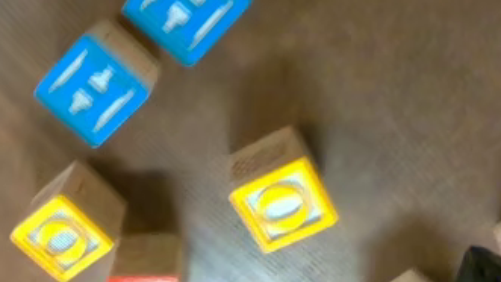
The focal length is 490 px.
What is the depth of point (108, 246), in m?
0.194
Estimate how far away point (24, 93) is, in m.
0.205
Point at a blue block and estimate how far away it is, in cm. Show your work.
Pixel: (93, 91)
Edges: (59, 62), (123, 120)
Size in pixels = sqrt((123 - 59)**2 + (120 - 62)**2) = 86 px
True size ~ 2.9 cm
Distance from the camera = focal length * true size / size in pixels = 490 * 2.9 / 86 = 16.5 cm
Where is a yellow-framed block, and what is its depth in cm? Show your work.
Pixel: (294, 182)
Edges: (247, 225), (323, 187)
Size in pixels = sqrt((323 - 247)**2 + (225 - 187)**2) = 85 px
True size ~ 3.1 cm
Distance from the camera = focal length * true size / size in pixels = 490 * 3.1 / 85 = 17.9 cm
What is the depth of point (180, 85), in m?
0.199
